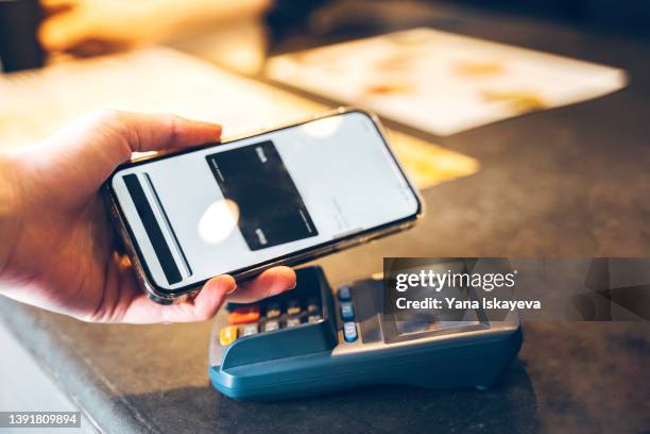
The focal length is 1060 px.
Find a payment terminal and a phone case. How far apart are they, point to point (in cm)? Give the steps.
Payment terminal: pixel (352, 344), depth ~ 49.8 cm
Phone case: pixel (269, 264), depth ~ 53.5 cm
Offset across the image ~ 5.4 cm
Depth offset = 53.5 - 49.8 = 3.7 cm
Distance = sqrt(offset across the image**2 + depth offset**2) = sqrt(5.4**2 + 3.7**2) = 6.5 cm
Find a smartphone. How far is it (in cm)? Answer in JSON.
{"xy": [260, 202], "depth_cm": 55.6}
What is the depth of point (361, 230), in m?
0.553
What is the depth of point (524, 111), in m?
0.795
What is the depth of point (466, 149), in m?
0.739
